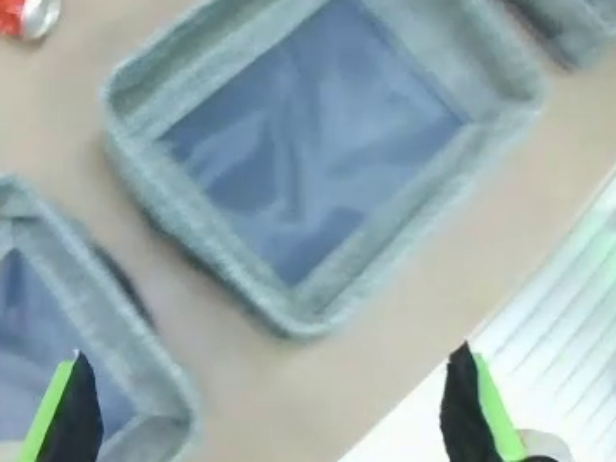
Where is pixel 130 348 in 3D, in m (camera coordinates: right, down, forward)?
(-0.125, 0.085, 0.430)

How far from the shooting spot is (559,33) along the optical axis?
52.5cm

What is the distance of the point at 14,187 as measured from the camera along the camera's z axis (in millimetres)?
381

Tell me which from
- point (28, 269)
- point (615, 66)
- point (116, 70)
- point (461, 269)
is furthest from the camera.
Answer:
point (615, 66)

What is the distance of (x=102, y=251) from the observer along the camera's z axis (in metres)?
0.448

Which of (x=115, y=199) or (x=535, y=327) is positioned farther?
(x=535, y=327)

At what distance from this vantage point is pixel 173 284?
458 millimetres

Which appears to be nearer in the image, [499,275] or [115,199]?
[115,199]

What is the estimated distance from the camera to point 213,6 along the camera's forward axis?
1.365ft

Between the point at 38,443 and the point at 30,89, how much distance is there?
0.425 meters

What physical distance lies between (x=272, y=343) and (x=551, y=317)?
1.226 ft

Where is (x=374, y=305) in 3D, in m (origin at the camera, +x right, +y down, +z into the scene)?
(0.052, 0.058, 0.486)

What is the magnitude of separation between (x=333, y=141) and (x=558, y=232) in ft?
0.717

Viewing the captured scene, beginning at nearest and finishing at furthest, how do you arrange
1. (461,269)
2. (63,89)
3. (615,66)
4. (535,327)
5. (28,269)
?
(28,269)
(63,89)
(461,269)
(615,66)
(535,327)

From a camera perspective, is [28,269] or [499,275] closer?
[28,269]

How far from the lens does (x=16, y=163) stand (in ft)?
1.471

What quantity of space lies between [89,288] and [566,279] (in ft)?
1.740

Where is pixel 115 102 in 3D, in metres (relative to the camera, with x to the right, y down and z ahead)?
(-0.129, -0.086, 0.403)

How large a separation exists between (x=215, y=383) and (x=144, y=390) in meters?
0.053

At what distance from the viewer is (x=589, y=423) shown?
0.669m

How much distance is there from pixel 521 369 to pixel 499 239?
0.218m

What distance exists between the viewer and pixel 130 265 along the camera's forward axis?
0.453 m

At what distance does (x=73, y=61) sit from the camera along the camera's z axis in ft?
1.544
